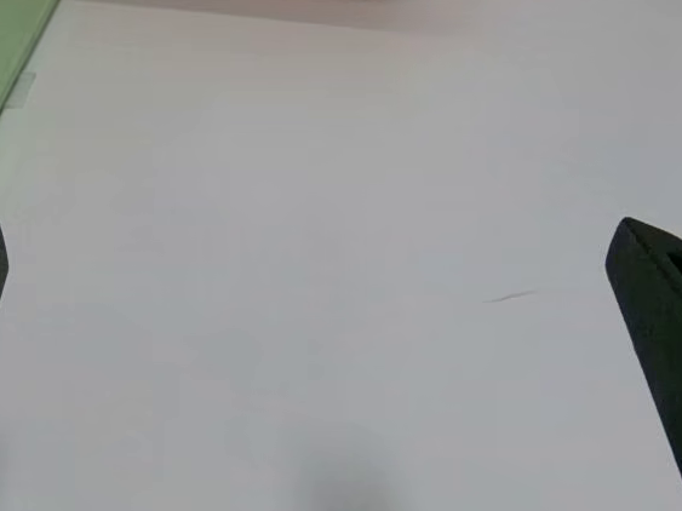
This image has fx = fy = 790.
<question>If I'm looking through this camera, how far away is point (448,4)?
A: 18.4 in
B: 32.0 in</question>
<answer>A: 18.4 in</answer>
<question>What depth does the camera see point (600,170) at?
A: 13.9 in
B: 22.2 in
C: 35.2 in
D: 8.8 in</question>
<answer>A: 13.9 in</answer>
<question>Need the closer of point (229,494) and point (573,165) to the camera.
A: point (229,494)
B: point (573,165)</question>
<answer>A: point (229,494)</answer>
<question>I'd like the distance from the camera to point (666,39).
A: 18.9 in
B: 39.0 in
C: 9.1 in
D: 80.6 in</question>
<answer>A: 18.9 in</answer>
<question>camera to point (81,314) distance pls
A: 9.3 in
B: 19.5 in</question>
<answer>A: 9.3 in</answer>
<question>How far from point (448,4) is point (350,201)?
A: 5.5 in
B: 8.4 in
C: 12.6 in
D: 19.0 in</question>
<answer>B: 8.4 in</answer>
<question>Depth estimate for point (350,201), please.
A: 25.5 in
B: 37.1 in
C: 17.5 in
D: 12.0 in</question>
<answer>D: 12.0 in</answer>
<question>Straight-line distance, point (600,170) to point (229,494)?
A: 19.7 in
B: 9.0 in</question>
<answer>B: 9.0 in</answer>
